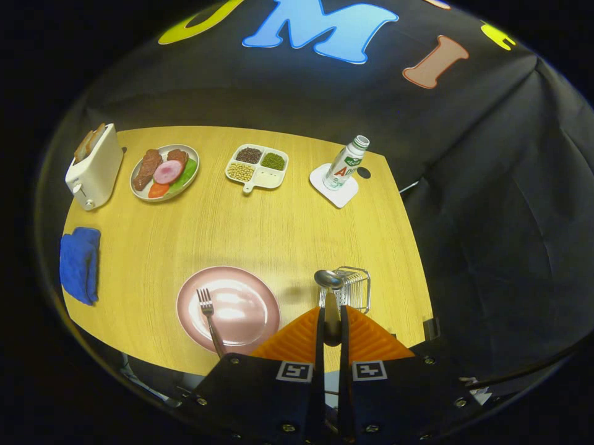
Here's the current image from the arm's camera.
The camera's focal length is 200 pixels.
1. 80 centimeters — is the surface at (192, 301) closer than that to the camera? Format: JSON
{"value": true}
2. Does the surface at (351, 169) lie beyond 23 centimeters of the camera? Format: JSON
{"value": true}
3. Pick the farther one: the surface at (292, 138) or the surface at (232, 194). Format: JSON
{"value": "surface at (292, 138)"}
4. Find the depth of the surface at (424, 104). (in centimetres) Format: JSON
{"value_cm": 51.9}
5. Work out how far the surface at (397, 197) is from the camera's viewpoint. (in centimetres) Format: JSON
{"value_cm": 67.0}
